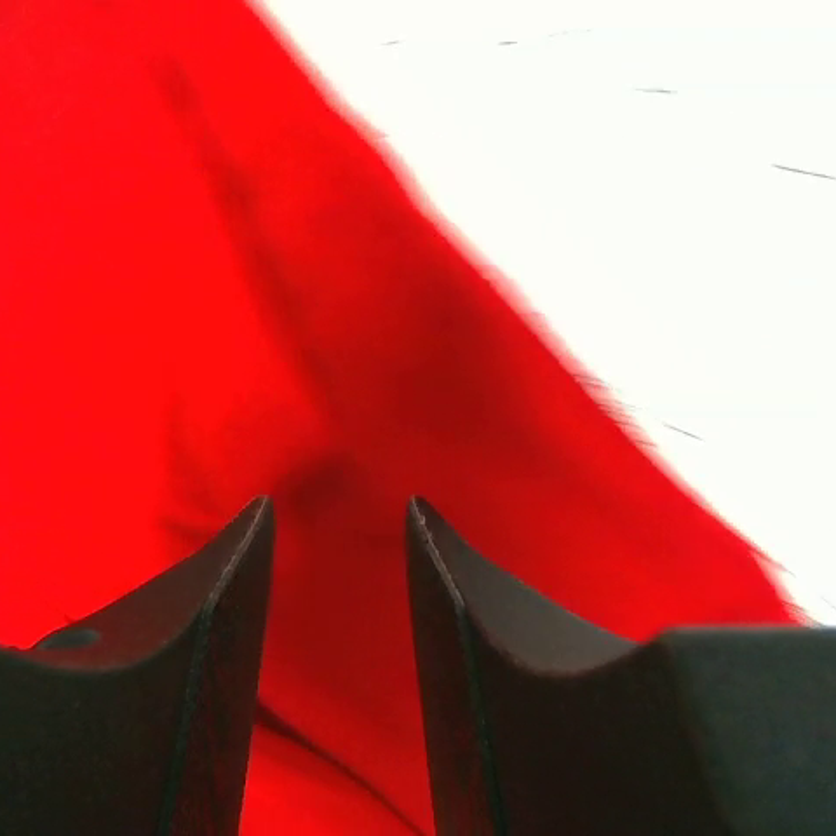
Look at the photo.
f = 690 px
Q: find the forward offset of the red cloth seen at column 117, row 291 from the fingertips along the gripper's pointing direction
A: roughly 5.8 centimeters
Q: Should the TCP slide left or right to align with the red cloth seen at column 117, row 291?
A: left
